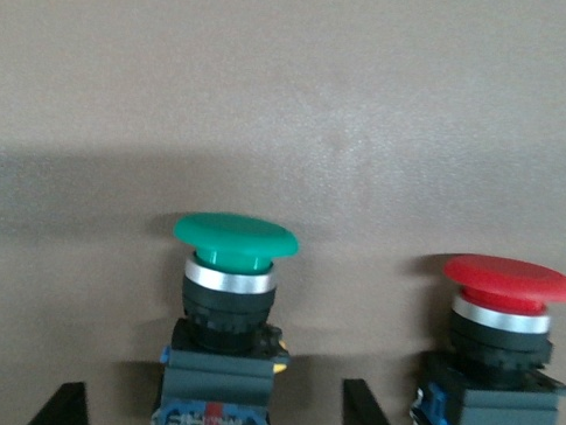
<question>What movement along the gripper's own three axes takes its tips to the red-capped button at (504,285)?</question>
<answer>right: 91 mm, then up: 44 mm, then back: 21 mm</answer>
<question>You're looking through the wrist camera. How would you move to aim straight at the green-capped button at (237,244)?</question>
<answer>right: 9 mm, then up: 58 mm</answer>
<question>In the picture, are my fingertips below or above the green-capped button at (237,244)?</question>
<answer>below</answer>
